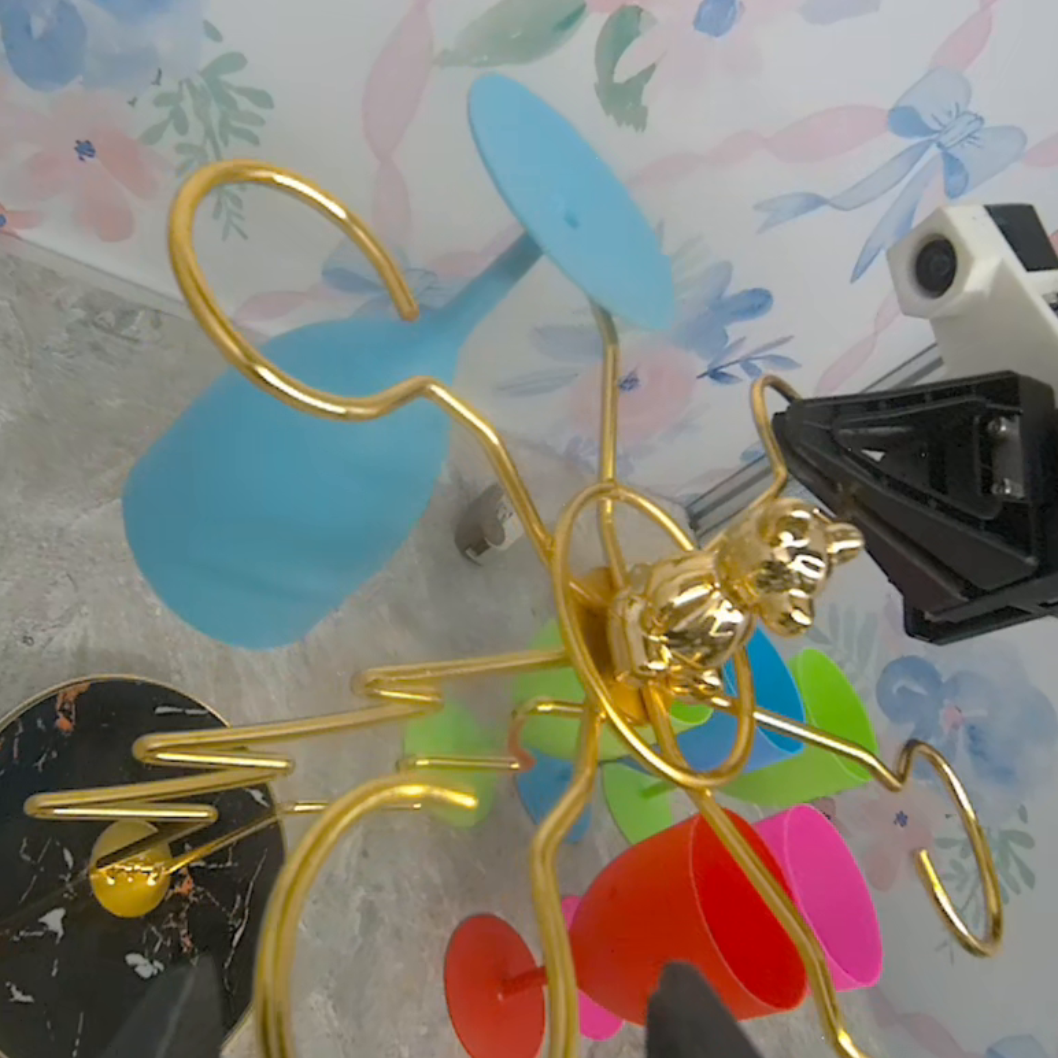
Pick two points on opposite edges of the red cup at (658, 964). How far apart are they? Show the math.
Physical span: about 9.2 cm
Endpoints: (601, 1006), (757, 894)
Span in the image = sqrt((757 - 601)^2 + (1006 - 894)^2) = 192 px
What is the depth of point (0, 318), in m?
0.503
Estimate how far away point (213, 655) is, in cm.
48.9
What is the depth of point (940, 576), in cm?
30.3
